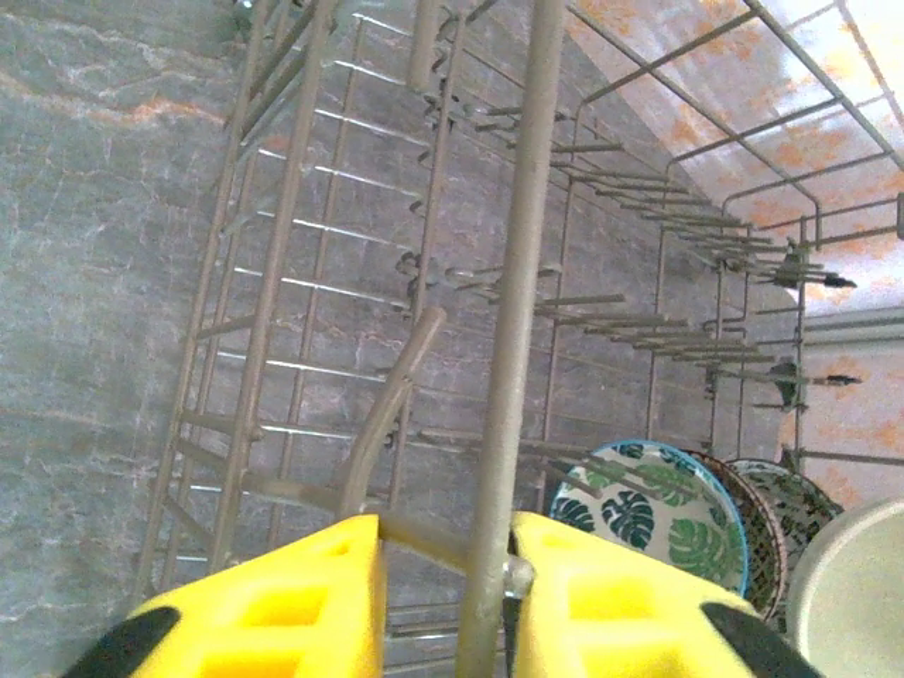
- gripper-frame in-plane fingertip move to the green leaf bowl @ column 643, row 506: 12.5 centimetres right; 18.3 centimetres down
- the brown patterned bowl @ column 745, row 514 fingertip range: 29.9 centimetres
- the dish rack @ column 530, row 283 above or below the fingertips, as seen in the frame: above
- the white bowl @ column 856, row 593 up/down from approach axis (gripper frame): 11.6 centimetres down
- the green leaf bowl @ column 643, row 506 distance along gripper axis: 21.0 centimetres
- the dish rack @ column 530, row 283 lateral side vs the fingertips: right
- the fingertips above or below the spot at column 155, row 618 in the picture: above
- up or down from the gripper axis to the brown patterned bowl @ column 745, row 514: down
